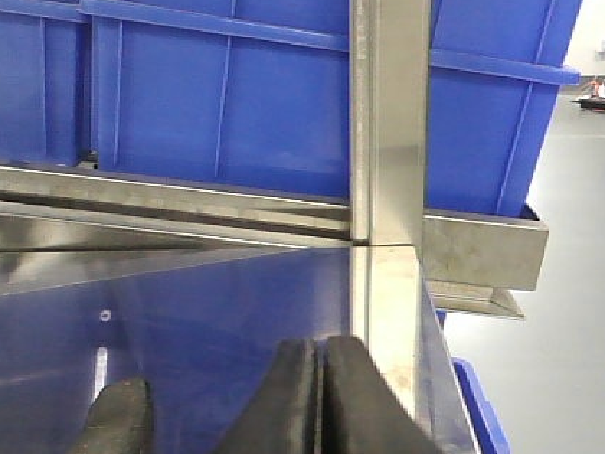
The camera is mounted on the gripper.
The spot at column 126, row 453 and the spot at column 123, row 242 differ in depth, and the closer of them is the spot at column 126, row 453.
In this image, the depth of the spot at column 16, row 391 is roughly 42.2 cm.
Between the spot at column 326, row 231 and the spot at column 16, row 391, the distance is 33.6 cm.
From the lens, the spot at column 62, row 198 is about 68.9 cm away.
